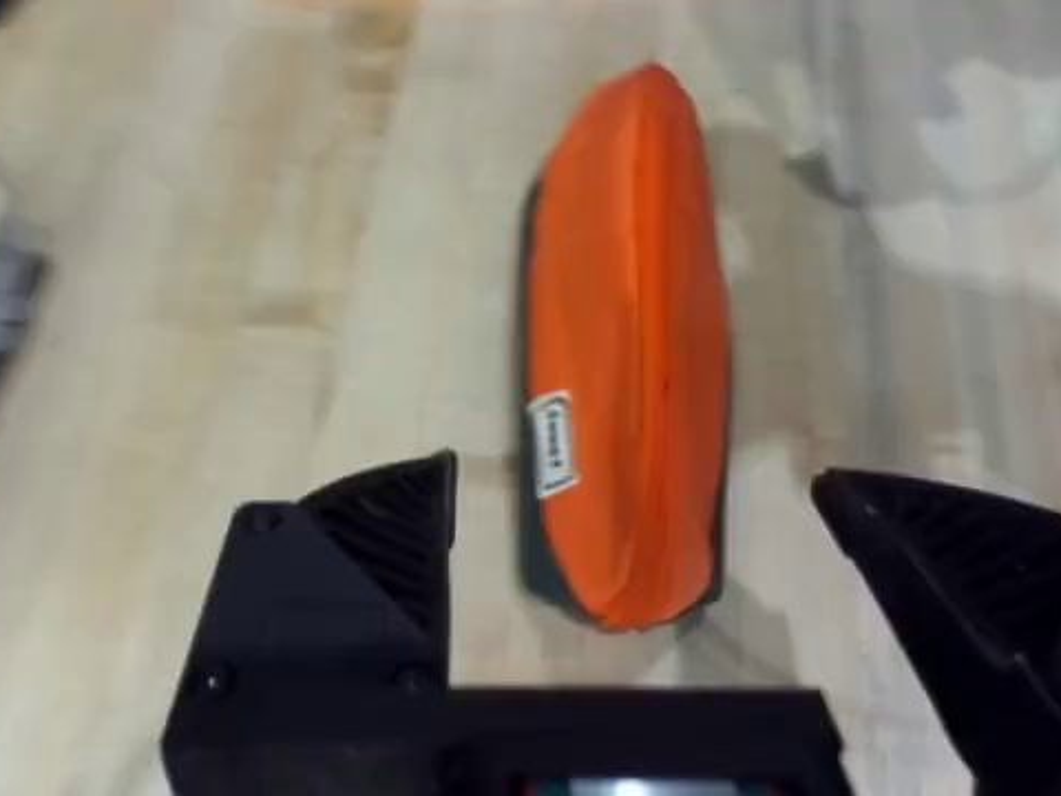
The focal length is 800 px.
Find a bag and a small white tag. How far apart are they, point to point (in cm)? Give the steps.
Bag: at (633, 357), depth ≈ 25.8 cm
Small white tag: at (553, 445), depth ≈ 28.8 cm
Offset across the image ≈ 3.7 cm
Depth offset = 28.8 − 25.8 = 3.0 cm
Total distance = √(offset across the image² + depth offset²) = √(3.7² + 3.0²) = 4.8 cm
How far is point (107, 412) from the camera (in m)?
0.34
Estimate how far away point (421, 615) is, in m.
0.14
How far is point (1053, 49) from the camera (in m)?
0.43
